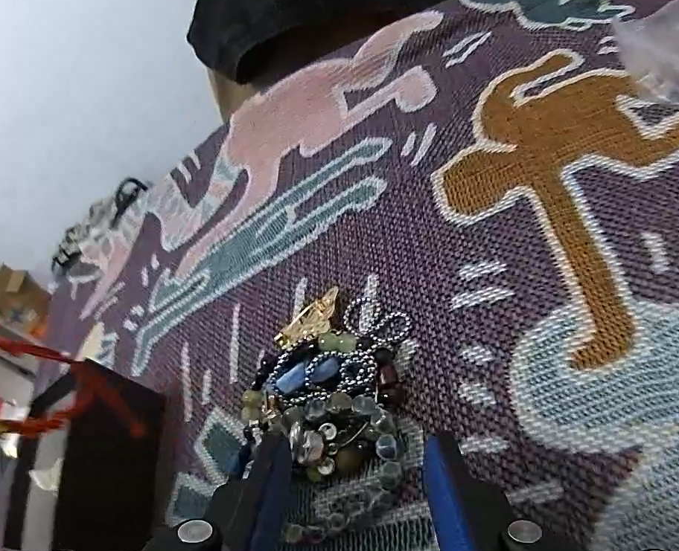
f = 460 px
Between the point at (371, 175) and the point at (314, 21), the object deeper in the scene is the point at (314, 21).
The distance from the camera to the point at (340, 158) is 11.6 inches.
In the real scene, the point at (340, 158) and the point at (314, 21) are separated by 11.5 inches, point to point.
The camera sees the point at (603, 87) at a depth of 7.6 inches.
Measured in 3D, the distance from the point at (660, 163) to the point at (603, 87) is 2.5 inches.
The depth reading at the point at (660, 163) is 6.0 inches.
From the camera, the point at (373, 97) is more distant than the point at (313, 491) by 6.0 inches.
